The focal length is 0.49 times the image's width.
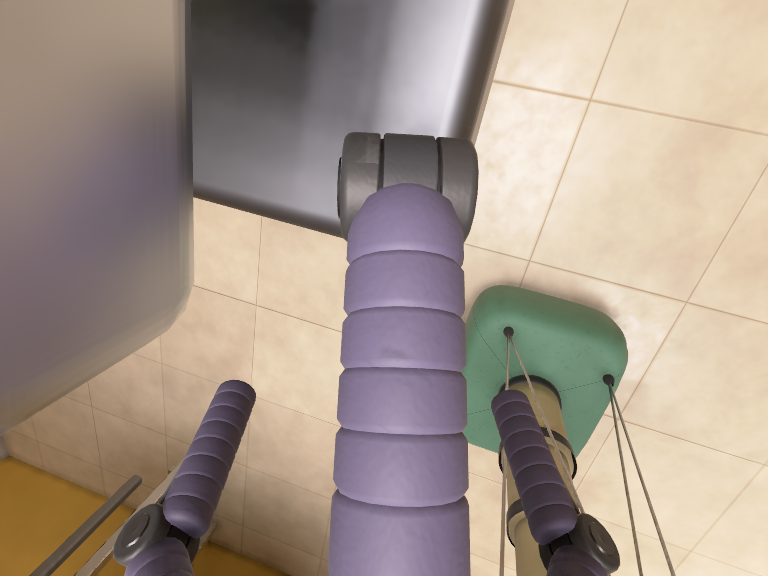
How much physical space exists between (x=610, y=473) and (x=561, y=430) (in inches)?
26.36

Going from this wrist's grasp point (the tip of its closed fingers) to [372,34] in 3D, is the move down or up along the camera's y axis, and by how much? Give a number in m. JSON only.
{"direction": "up", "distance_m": 0.073}

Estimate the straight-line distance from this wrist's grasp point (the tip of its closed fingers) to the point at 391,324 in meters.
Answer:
0.09

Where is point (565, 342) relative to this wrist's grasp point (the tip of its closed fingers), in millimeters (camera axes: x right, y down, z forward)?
(491, 132, 924)

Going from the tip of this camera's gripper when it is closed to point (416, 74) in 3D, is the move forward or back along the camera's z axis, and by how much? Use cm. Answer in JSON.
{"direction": "back", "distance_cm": 4.0}

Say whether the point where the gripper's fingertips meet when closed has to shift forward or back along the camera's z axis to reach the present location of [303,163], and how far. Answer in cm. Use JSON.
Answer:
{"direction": "back", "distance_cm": 2.5}

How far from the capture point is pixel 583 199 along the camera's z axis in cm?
109.4

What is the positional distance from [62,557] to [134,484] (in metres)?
0.28

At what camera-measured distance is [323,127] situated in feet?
0.33

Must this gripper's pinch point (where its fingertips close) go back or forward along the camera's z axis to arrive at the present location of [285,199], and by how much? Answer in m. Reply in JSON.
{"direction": "back", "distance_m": 0.020}

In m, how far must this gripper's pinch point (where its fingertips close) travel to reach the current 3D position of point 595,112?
1.14

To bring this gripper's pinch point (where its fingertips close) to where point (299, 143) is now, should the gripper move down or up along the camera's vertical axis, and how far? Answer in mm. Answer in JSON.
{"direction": "up", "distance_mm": 53}

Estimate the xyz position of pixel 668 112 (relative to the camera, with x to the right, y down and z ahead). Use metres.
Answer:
(0.709, -0.437, 0.974)

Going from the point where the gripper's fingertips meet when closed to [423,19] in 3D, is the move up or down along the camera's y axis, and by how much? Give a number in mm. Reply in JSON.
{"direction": "up", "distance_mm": 74}

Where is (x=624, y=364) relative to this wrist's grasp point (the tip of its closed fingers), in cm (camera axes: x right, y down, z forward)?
(64.9, 19.1, 92.1)

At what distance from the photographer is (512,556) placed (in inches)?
65.62

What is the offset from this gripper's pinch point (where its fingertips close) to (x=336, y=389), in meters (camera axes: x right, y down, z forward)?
(-0.190, 0.393, 1.443)

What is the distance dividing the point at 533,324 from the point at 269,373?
108.3 cm

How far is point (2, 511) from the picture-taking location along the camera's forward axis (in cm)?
214.8

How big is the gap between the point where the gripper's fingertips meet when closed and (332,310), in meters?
1.32
